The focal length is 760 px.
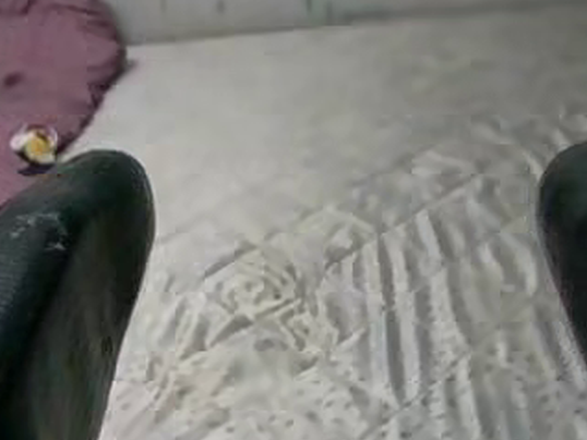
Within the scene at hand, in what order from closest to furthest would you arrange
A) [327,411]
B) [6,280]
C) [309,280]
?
[6,280] < [327,411] < [309,280]

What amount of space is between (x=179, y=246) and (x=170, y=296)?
0.092 metres

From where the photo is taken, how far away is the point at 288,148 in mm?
1032

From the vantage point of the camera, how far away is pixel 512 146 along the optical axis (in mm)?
967

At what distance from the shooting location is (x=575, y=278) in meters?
0.093

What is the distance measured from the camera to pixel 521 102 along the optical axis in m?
1.078

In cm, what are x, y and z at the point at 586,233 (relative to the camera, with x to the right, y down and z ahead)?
(3.4, 0.2, 8.8)

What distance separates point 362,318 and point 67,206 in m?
0.655

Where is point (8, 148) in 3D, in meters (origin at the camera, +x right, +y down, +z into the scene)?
(-0.405, -0.102, 1.066)

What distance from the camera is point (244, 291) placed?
77.8cm

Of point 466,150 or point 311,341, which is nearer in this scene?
point 311,341

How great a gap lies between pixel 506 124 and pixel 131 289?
3.213 feet

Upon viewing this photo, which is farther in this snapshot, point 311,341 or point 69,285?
point 311,341

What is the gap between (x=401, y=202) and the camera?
2.901 feet

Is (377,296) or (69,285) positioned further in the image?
(377,296)

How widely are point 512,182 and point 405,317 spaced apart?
0.897ft

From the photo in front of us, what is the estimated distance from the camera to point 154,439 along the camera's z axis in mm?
630

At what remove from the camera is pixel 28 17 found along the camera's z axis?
4.599 ft

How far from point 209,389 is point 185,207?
0.315 metres

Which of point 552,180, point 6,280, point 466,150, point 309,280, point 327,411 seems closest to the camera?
point 6,280

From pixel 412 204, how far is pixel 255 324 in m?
0.255

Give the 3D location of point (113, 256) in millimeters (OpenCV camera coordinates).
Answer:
(-21, 4, 89)

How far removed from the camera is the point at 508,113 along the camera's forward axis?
41.20 inches
